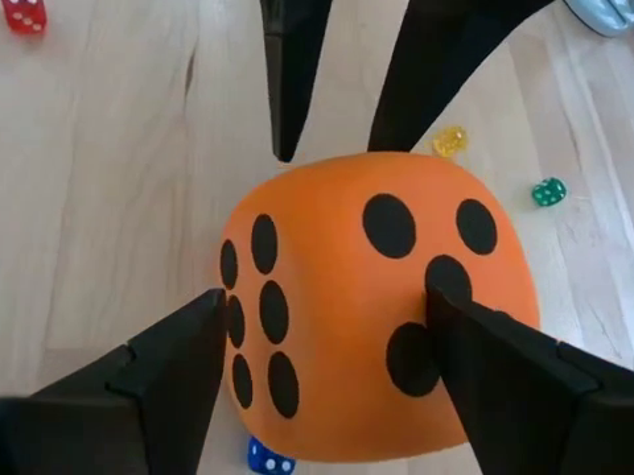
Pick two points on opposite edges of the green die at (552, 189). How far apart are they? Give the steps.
Real size ≈ 1.9 cm
Edge pixels: (534, 199), (563, 185)
Size in pixels = sqrt((563 - 534)^2 + (199 - 185)^2) = 32 px
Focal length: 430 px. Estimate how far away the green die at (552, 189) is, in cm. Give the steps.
Distance = focal length * real size / size in pixels = 430 * 1.9 / 32 = 25.5 cm
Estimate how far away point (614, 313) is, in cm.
26.6
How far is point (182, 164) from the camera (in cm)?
17.4
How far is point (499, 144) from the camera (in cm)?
26.9
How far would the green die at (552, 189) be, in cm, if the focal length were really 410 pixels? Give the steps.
Distance = focal length * real size / size in pixels = 410 * 1.9 / 32 = 24.3 cm
